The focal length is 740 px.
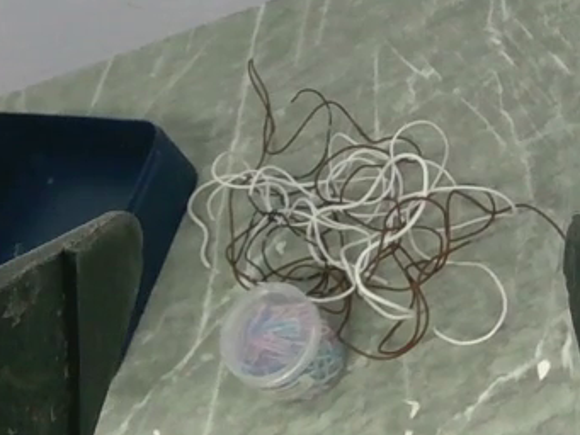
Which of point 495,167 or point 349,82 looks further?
point 349,82

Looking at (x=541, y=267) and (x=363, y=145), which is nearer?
(x=541, y=267)

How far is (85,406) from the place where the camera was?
13.2 centimetres

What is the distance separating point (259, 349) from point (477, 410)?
128mm

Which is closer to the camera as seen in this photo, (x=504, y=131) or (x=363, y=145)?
(x=504, y=131)

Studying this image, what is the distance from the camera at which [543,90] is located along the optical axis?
0.506m

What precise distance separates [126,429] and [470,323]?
228 millimetres

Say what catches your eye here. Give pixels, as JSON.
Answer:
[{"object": "cables", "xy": [366, 204]}]

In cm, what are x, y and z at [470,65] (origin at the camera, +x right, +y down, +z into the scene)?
(13.7, -11.5, 54.1)

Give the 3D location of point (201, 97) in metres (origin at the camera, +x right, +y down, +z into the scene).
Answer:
(-0.072, -0.101, 0.625)

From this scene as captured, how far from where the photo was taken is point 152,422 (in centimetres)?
49.5

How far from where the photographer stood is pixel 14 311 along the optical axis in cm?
10.8

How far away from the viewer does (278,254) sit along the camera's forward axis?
0.522 meters

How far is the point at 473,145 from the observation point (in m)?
0.507

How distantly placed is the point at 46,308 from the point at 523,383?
1.163ft

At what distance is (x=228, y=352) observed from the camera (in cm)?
44.1

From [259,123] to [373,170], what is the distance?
11.2 cm

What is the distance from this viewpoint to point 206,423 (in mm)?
480
